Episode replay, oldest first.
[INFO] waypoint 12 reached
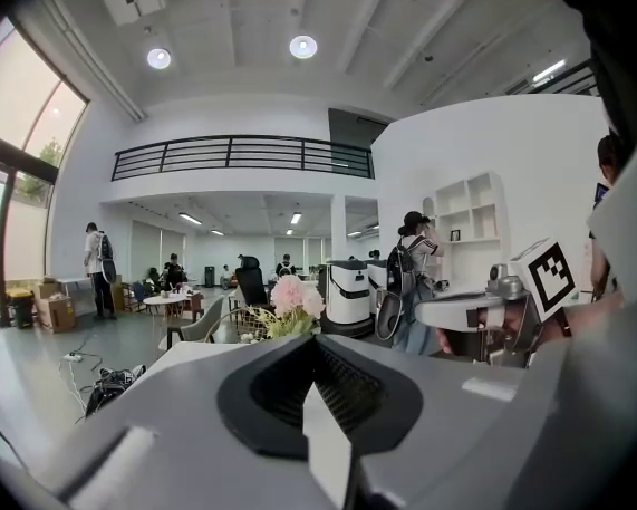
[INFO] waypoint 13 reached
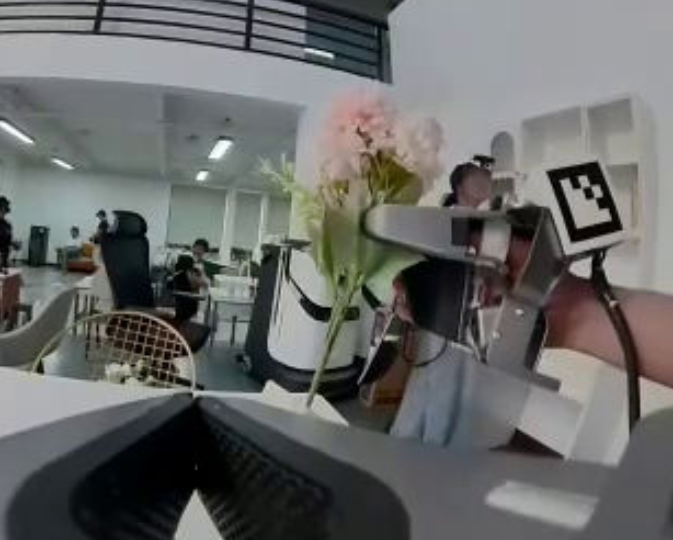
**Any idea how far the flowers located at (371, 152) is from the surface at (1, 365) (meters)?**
1.26 metres

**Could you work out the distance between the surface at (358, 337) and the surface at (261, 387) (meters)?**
0.79 metres

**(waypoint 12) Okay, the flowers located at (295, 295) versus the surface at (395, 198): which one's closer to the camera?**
the flowers located at (295, 295)

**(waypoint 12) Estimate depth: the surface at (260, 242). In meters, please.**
6.35 metres

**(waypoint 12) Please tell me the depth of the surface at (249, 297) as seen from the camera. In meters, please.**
1.88 metres

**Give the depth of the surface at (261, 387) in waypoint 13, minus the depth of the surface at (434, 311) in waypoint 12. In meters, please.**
2.15 metres

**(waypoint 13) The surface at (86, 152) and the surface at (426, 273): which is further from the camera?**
the surface at (86, 152)

